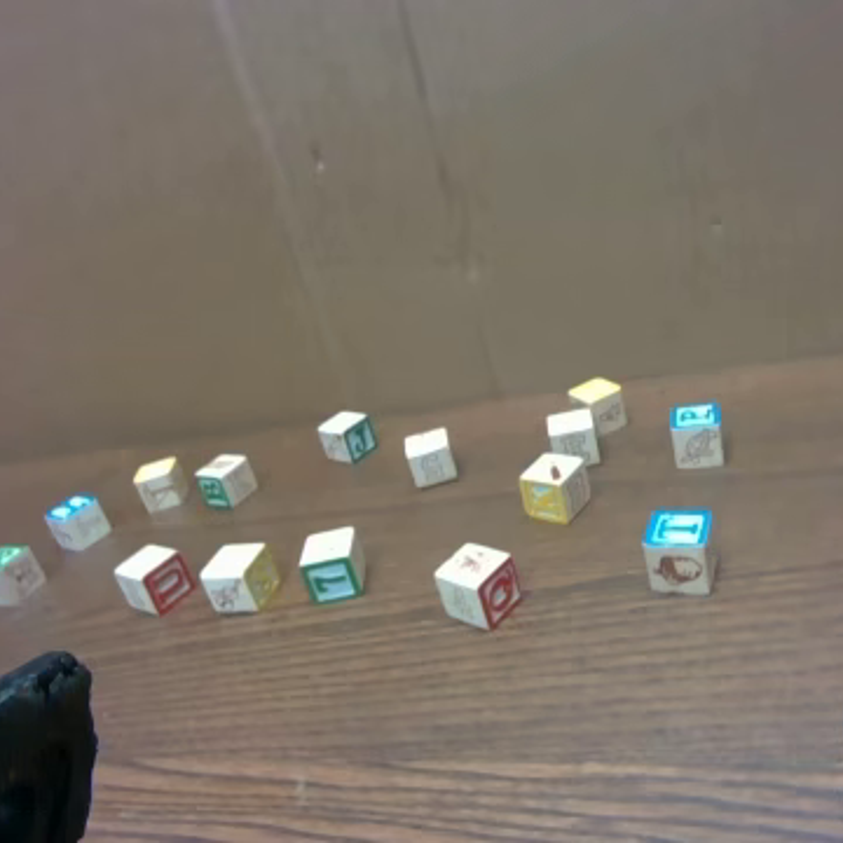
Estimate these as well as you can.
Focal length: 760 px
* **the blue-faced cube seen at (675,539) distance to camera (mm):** 374
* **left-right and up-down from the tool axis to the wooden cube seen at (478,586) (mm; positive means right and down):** [-7, 164]
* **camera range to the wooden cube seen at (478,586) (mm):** 381
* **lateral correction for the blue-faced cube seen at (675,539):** right
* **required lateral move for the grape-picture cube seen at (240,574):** left
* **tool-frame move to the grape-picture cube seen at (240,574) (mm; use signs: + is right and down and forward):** [-148, 196, 293]
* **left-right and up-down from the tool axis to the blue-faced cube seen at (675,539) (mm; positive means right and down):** [90, 139]
